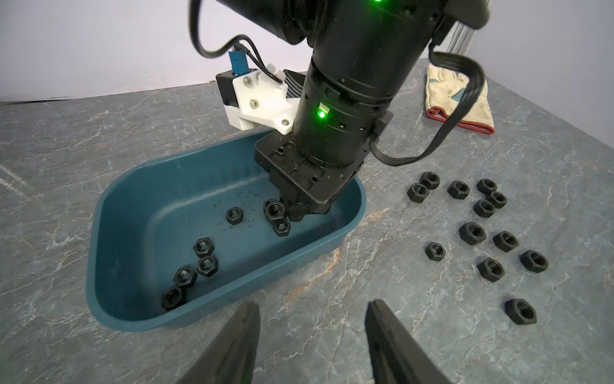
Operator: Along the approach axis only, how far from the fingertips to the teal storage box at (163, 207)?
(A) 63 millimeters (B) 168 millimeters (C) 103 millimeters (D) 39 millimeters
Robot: (B)
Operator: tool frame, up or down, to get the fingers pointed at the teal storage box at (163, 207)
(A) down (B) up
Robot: (A)
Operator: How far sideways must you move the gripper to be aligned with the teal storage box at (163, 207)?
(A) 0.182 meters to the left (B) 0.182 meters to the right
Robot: (A)
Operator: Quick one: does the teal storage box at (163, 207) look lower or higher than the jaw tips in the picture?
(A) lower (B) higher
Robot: (B)
